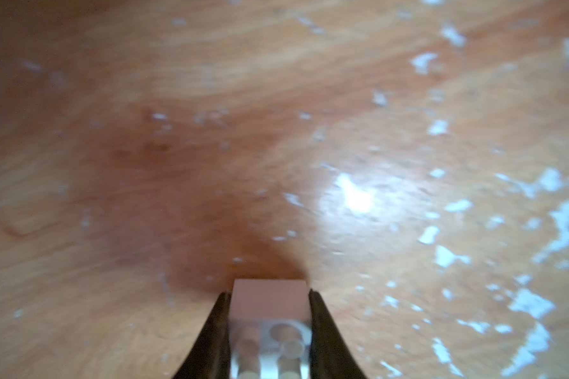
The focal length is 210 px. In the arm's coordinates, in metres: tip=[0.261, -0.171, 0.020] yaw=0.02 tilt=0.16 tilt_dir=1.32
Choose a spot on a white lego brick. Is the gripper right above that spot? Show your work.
White lego brick: at (269, 327)
Going straight down, the gripper lands at: (266, 302)
Gap right in the picture ≈ 0.000 m
Gap up in the picture ≈ 0.005 m (as if seen from straight overhead; perspective puts the point's pixel below the landing spot)
Picture right, in the arm's axes = (cos(yaw), sin(yaw)) = (cos(0.02), sin(0.02)) = (1.000, 0.020)
Picture up, in the arm's axes = (-sin(yaw), cos(yaw)) = (-0.020, 1.000)
Move = gap right · picture right + gap up · picture up = 0.000 · (1.000, 0.020) + 0.005 · (-0.020, 1.000) = (0.000, 0.005) m
Target = tip + move = (0.261, -0.171) + (0.000, 0.005) = (0.261, -0.166) m
Length of the move = √(0.000² + 0.005²) = 0.005 m
Lined up (within 0.02 m)? 0.005 < 0.02, so yes
